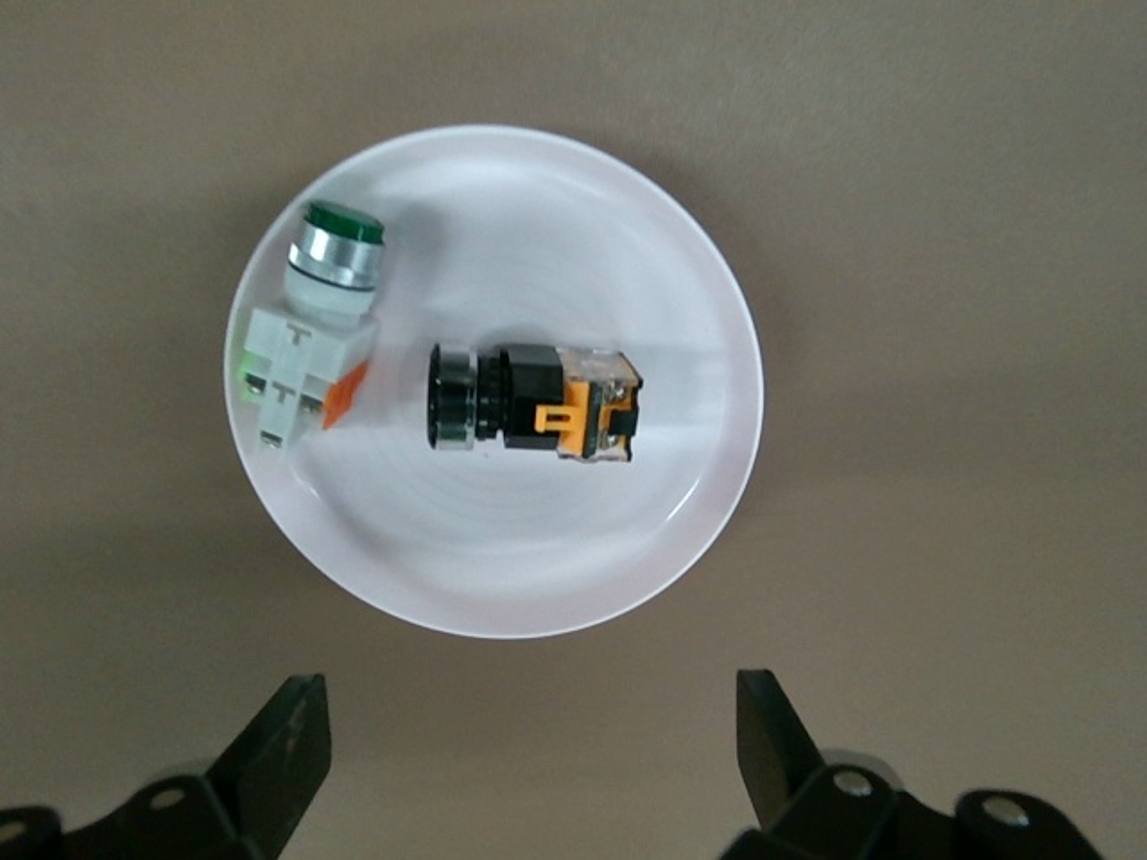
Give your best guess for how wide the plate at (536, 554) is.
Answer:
18.3 cm, roughly.
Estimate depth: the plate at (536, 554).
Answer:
About 27.8 cm from the camera.
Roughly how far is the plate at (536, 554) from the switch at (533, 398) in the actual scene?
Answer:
Approximately 8.7 cm.
